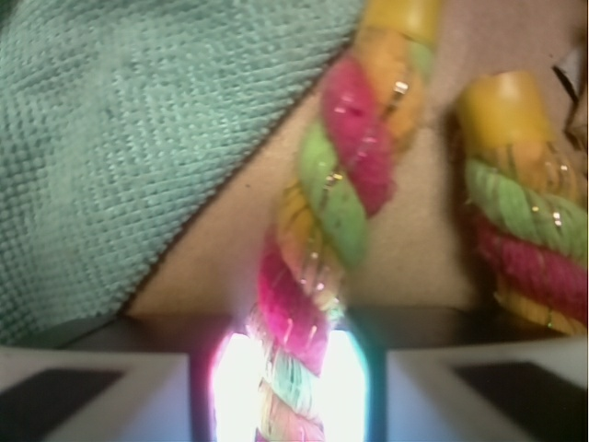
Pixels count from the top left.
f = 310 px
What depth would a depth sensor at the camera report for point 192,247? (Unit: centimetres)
6.8
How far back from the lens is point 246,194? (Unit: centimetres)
6.6
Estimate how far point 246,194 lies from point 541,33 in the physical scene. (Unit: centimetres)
7.7
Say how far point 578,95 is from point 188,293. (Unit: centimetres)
10.1
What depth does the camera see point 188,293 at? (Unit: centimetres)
6.9
